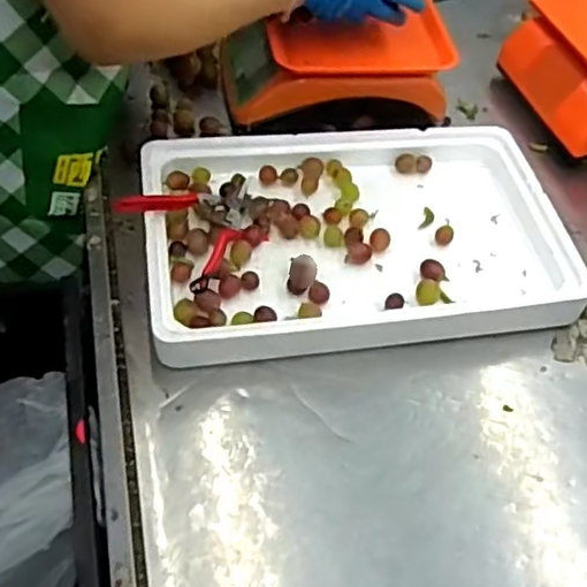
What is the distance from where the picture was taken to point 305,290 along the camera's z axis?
2.637 feet

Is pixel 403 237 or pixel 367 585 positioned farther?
pixel 403 237

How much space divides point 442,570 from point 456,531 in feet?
0.130

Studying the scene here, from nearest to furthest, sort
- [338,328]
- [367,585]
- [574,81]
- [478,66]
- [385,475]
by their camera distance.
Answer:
[367,585] → [385,475] → [338,328] → [574,81] → [478,66]

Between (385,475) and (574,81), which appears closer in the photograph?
(385,475)

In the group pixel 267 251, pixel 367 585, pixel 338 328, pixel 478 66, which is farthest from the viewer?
pixel 478 66

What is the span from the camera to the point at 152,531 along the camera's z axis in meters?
0.635

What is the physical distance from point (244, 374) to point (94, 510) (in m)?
0.205

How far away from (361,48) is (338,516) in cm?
60.8

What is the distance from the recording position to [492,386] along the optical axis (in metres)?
0.760

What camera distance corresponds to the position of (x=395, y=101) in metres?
1.016

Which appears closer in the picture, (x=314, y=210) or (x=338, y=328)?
(x=338, y=328)

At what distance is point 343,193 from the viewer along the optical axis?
91.6 cm

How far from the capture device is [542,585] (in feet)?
2.027

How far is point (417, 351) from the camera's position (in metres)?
0.785

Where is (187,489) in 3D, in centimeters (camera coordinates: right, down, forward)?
(-9.7, 18.3, 66.3)

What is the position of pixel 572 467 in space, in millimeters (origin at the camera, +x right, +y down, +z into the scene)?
(283, 177, 706)

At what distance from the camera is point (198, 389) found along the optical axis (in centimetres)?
73.6

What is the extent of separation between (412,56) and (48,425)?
648 mm

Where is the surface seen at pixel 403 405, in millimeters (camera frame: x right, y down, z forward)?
(115, 117, 732)

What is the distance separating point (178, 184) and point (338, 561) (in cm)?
48.8

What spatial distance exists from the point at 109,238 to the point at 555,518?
578 millimetres

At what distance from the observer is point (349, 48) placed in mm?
960
